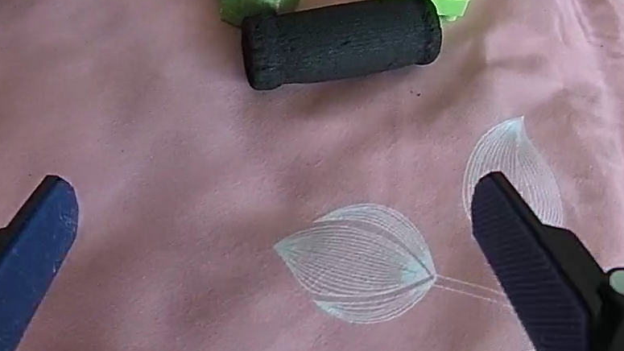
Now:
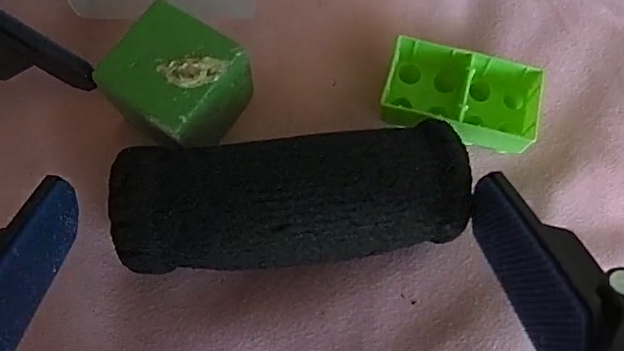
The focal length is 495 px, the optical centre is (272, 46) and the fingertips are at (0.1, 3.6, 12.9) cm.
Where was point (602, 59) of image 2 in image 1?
out of view
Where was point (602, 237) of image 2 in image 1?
[523, 60]
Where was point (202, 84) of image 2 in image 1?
out of view
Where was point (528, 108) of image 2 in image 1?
out of view
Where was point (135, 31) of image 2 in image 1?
out of view
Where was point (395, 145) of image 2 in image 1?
[398, 4]
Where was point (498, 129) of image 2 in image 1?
out of view
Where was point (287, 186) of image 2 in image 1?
[344, 20]
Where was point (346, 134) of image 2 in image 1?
[370, 1]
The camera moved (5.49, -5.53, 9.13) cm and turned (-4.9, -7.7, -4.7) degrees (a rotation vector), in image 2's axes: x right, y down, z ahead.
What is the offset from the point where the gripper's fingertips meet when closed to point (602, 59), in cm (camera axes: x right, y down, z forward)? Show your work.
In image 1: out of view, so can't triangulate
Estimated depth ≈ 14.3 cm
Right of the camera ≈ 11.4 cm
Down from the camera ≈ 0.4 cm
From the fingertips = (right, down, depth) - fingertips = (11.4, 0.4, 14.3) - (0.1, 3.6, 12.9) = (11.3, -3.2, 1.4) cm
Between the fingers? no
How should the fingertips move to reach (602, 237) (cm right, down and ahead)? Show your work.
In image 1: (523, 60)
Lens distortion: too large to triangulate
Estimated depth ≈ 11.2 cm
Right of the camera ≈ 9.6 cm
Down from the camera ≈ 5.5 cm
From the fingertips = (right, down, depth) - fingertips = (9.6, 5.5, 11.2) - (0.1, 3.6, 12.9) = (9.5, 1.9, -1.7) cm
Between the fingers? no
